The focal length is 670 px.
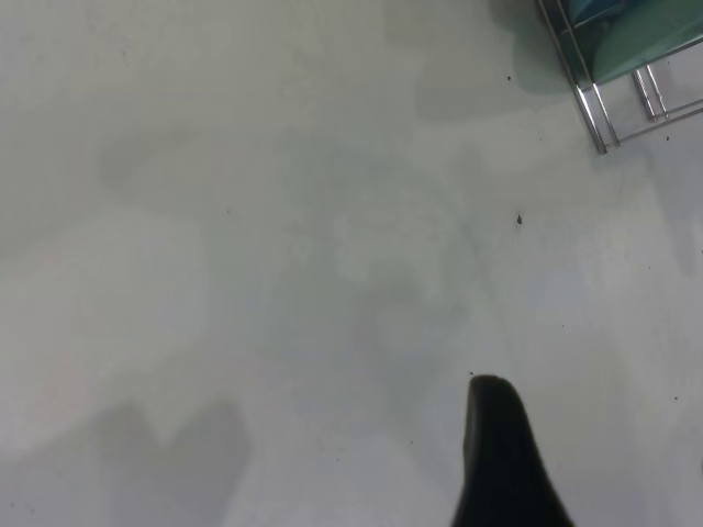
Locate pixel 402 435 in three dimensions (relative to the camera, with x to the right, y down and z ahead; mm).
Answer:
(17, 63, 260)

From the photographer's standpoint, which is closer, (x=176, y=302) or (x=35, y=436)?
(x=35, y=436)

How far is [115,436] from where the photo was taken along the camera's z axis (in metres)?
0.190

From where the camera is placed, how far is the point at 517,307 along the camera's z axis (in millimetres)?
325

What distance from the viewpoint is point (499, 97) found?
35.0cm

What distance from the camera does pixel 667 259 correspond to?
0.440 metres

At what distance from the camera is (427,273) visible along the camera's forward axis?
28.9cm

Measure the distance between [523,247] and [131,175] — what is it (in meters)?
0.201

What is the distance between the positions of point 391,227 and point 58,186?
13.1 cm

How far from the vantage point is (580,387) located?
0.347 meters

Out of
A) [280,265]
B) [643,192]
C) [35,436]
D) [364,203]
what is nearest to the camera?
[35,436]

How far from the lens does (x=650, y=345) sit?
1.322 ft

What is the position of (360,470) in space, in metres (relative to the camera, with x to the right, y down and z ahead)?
(0.001, 0.072, 0.242)

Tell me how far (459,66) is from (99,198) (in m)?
0.200

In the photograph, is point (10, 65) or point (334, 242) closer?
point (10, 65)

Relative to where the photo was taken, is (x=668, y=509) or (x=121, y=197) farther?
(x=668, y=509)

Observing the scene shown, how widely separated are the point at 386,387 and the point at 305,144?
98 millimetres

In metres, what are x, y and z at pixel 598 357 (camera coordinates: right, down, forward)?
(0.128, 0.046, 0.363)

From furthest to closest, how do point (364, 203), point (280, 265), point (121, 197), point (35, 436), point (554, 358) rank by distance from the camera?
1. point (554, 358)
2. point (364, 203)
3. point (280, 265)
4. point (121, 197)
5. point (35, 436)

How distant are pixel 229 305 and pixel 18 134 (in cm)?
7.9

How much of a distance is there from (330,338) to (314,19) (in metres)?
0.130

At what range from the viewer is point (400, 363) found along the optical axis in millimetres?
266

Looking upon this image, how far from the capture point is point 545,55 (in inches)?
15.29
